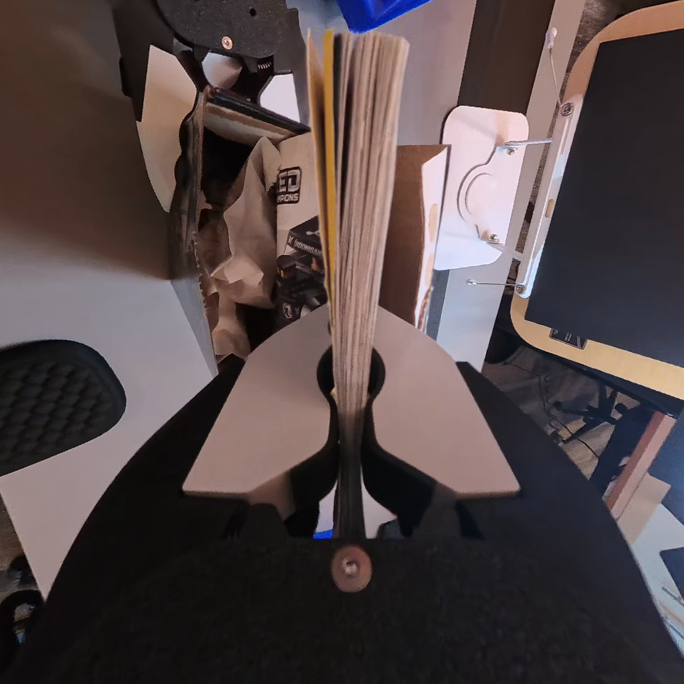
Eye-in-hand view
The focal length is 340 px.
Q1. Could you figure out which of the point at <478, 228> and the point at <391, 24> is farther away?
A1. point at <478, 228>

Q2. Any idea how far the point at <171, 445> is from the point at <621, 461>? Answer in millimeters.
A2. 2065

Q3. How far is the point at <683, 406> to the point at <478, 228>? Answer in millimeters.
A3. 359

